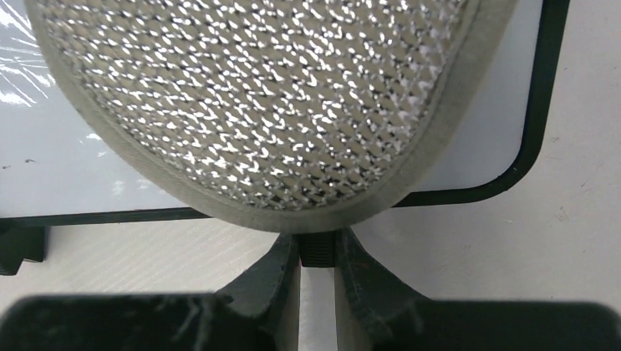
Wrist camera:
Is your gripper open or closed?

Nearly closed.

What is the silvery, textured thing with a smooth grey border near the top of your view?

It looks like a scrubbing pad or sponge with a shiny, mesh-like surface.

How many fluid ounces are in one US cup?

There are 8 US fluid ounces in one US cup.

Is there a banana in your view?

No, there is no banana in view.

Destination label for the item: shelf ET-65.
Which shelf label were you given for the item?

ET-65

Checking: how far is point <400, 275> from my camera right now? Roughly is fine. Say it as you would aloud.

thirteen centimetres

